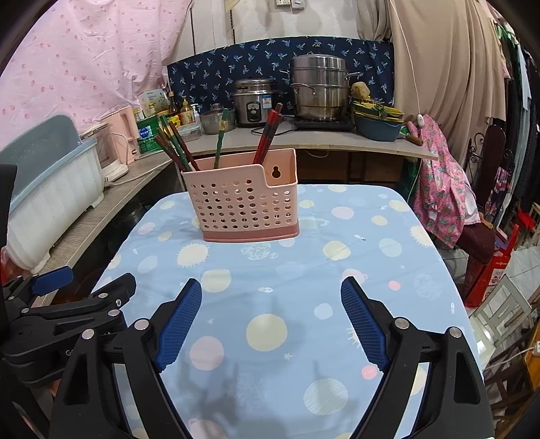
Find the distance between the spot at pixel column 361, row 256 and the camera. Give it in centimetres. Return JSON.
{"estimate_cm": 32.3}
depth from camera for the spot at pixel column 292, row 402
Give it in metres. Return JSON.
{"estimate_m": 0.168}
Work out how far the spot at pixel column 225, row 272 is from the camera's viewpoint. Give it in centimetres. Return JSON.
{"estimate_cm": 32.5}
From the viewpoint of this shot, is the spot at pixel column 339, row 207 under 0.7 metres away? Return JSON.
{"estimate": true}
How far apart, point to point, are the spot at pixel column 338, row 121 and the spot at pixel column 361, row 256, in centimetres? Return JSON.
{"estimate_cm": 75.7}
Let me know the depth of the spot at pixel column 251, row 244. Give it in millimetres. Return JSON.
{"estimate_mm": 373}
